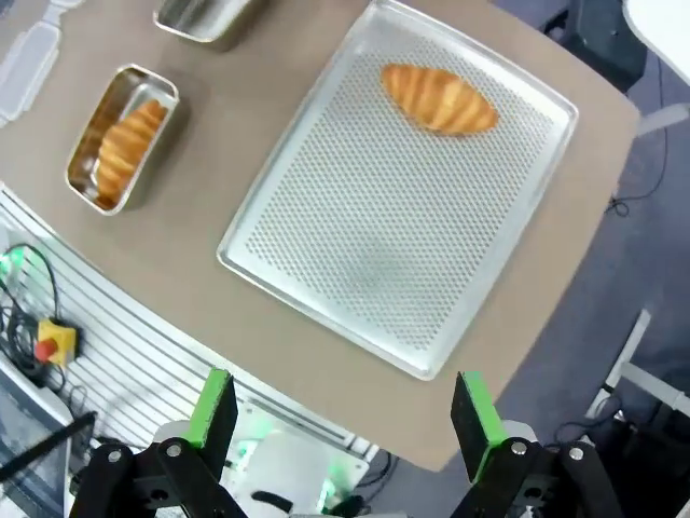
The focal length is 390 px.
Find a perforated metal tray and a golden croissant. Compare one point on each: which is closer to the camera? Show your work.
Perforated metal tray: at (382, 226), depth ≈ 45.9 cm
Golden croissant: at (432, 96), depth ≈ 40.0 cm
Depths: 40.0 < 45.9
Closer to the camera: golden croissant
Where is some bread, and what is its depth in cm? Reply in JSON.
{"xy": [127, 139], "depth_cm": 43.2}
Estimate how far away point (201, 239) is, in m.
0.48
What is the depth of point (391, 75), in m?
0.42
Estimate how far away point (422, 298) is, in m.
0.46
